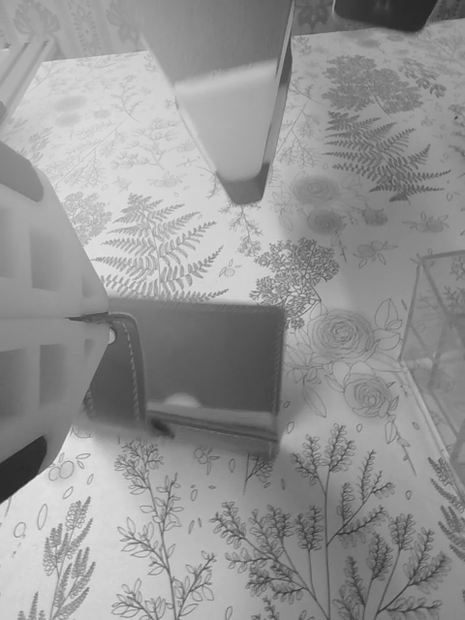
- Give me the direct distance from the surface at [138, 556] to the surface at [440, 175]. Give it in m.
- 0.357 m.
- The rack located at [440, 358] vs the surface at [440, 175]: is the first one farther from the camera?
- No.
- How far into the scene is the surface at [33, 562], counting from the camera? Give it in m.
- 0.176 m.
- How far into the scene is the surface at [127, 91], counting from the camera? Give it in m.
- 0.463 m.
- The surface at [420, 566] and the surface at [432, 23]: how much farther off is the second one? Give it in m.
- 0.363 m.
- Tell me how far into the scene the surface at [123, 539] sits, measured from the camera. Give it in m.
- 0.179 m.
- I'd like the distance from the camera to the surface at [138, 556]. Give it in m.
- 0.174 m.
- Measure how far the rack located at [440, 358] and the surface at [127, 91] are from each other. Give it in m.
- 0.461 m.
